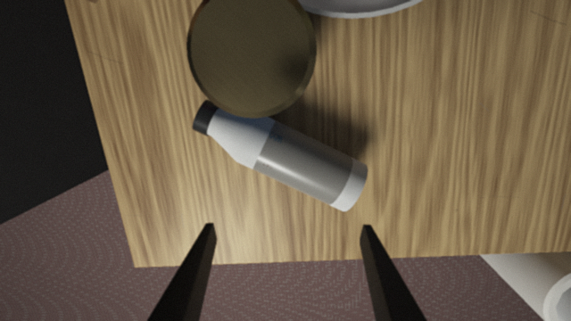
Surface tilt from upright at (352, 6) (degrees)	58
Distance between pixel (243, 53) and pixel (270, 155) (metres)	0.098
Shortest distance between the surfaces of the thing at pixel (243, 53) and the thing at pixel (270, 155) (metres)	0.008
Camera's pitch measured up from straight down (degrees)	17
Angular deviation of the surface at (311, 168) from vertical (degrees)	75
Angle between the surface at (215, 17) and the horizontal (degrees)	0
